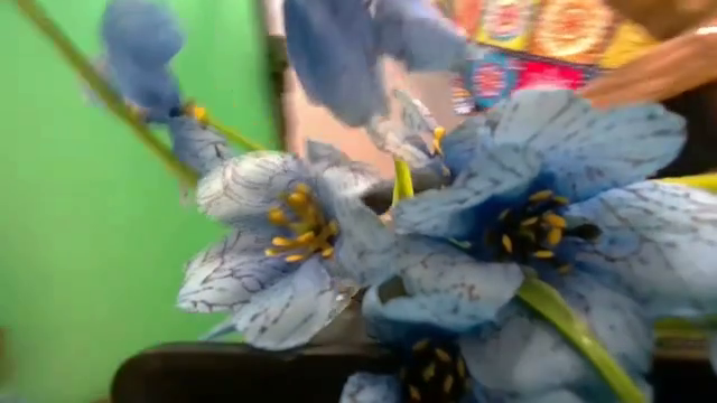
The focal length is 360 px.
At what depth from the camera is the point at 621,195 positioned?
73mm

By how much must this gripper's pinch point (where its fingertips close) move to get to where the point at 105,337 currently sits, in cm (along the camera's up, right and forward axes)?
(-12.4, -28.6, 27.7)

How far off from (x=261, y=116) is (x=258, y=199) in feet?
1.637

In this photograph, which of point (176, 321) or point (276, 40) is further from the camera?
point (276, 40)

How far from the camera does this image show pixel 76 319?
1.231ft

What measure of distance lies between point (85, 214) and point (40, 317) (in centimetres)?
11.1

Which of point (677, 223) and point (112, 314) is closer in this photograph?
point (677, 223)

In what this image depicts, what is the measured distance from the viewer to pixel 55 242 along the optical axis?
1.246 ft

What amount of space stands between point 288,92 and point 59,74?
0.297 m

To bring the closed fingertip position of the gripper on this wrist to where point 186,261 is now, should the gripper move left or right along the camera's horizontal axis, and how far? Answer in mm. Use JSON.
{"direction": "left", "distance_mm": 230}

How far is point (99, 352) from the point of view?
0.380m

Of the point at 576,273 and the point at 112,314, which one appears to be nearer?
the point at 576,273

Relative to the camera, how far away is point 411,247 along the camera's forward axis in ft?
0.265

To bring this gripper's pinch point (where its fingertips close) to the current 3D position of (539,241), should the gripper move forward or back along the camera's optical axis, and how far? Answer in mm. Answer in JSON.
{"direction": "back", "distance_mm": 34}

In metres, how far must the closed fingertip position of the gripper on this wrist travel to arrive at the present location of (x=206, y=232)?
0.424

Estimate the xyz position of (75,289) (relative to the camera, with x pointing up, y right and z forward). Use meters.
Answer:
(-0.089, -0.304, 0.381)

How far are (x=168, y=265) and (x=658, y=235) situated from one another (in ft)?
1.562

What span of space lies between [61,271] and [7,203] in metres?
0.085

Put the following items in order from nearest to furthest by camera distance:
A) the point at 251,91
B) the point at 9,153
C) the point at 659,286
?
the point at 659,286 < the point at 9,153 < the point at 251,91

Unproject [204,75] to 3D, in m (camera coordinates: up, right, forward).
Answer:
(0.188, -0.228, 0.523)

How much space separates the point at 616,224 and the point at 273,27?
2.150 ft

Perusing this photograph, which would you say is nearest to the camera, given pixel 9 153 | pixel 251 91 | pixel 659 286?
pixel 659 286

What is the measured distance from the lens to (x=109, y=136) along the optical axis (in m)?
0.432

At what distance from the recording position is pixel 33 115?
39.4cm

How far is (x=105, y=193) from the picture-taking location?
41.7cm

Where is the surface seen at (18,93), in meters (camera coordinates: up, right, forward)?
(0.121, -0.373, 0.391)

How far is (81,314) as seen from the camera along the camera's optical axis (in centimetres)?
37.8
